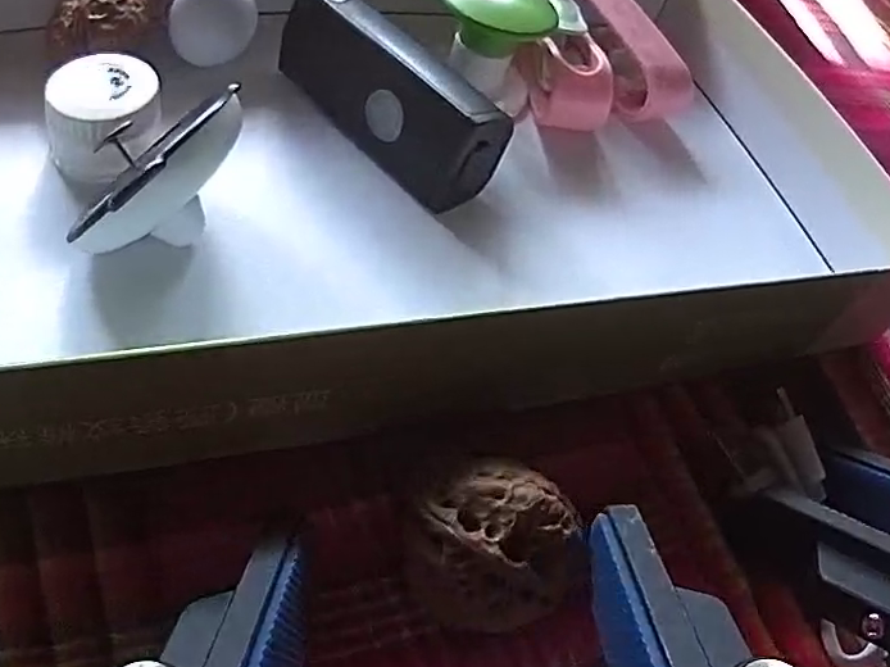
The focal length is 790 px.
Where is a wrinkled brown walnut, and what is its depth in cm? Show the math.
Position in the image: (489, 540)
Endpoints: (404, 547), (572, 547)
Span in the image = 572 − 404 = 168 px
True span ≈ 2.6 cm
Distance = focal length × true span / span in the image = 790 × 2.6 / 168 = 12.2 cm
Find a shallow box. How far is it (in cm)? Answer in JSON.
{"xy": [326, 405], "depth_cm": 13.0}
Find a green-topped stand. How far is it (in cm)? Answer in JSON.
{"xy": [499, 8], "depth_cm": 19.8}
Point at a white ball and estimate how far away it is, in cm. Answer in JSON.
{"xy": [213, 17], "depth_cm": 18.7}
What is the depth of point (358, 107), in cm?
18.8
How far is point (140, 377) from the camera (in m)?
0.11
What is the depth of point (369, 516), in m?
0.14
